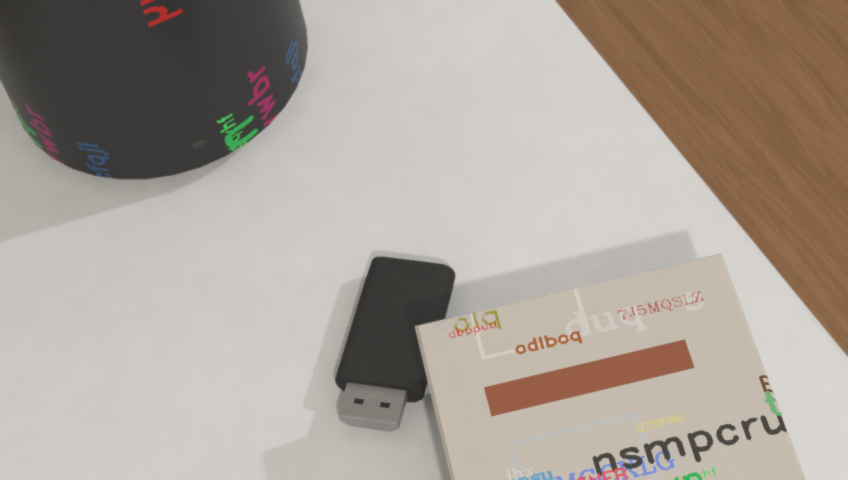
Input: how far the plug @ (390, 340) from pixel (307, 428)
I need it in cm.
Output: 2.8
Input: Check if pixel (838, 372) is closer to camera than pixel (766, 101).
Output: yes
Input: Depth reading at the plug @ (390, 340), in cm?
Output: 42.2
Input: What's the distance to pixel (365, 191) from the camera position, in cm?
Output: 45.8
Input: Depth reading at pixel (365, 78), in cm?
Output: 48.0
Input: distance from camera to pixel (135, 114), in cm?
Output: 44.1
